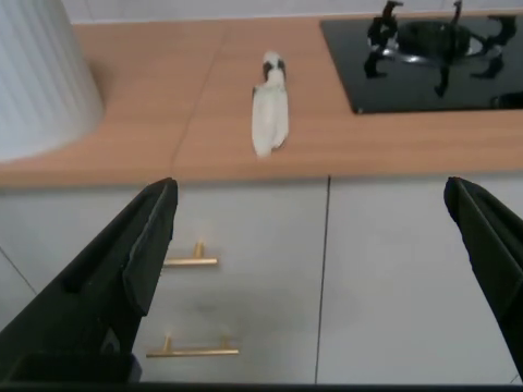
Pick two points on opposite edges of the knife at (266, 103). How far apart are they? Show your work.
Real size ≈ 4.2 cm
Endpoints: (252, 103), (288, 103)
Size in pixels = 288 − 252 = 36 px
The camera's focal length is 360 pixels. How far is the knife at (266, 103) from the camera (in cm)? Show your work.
Depth = focal length × real size ÷ size in pixels = 360 × 4.2 ÷ 36 = 42.0 cm
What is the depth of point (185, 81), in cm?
50.5
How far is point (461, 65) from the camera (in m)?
0.527
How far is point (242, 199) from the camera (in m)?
0.385
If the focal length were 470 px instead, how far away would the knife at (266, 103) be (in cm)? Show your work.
Depth = focal length × real size ÷ size in pixels = 470 × 4.2 ÷ 36 = 54.8 cm
